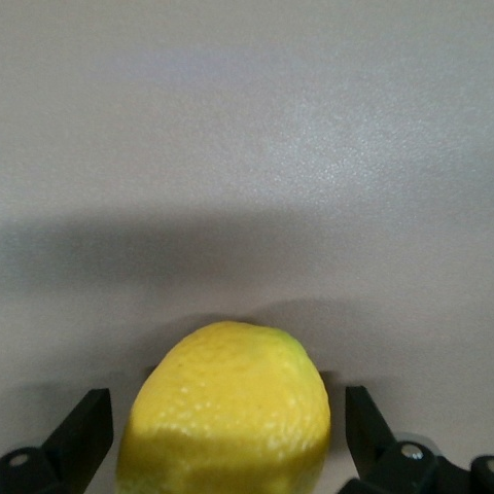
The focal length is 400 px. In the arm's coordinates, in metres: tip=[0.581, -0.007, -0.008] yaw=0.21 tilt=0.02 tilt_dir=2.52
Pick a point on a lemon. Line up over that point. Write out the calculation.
Lemon: at (223, 412)
Going straight down, the gripper lands at: (229, 393)
Offset right in the picture ≈ 0.003 m
Offset up in the picture ≈ 0.020 m (measured in the arm's xy plane; from this camera angle, the point appears below the landing spot)
Picture right, in the arm's axes = (cos(yaw), sin(yaw)) = (cos(0.21), sin(0.21)) = (0.978, 0.208)
Picture up, in the arm's axes = (-sin(yaw), cos(yaw)) = (-0.208, 0.978)
Move = offset right × picture right + offset up × picture up = 0.003 × (0.978, 0.208) + 0.020 × (-0.208, 0.978) = (-0.001, 0.020) m
New position = tip + move = (0.581, -0.007) + (-0.001, 0.020) = (0.580, 0.013) m
Distance to move = √((-0.001)² + 0.020²) = 0.02002 m
Lined up before the move (within 0.02 m)? 0.02002 ≥ 0.02, so no
